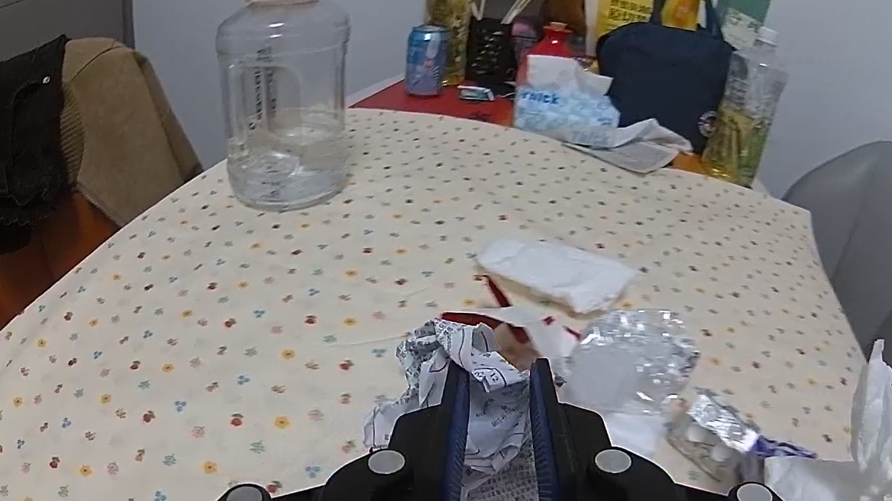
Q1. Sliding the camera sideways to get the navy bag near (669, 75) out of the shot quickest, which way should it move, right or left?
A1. Left.

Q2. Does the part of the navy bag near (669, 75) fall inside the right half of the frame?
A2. Yes.

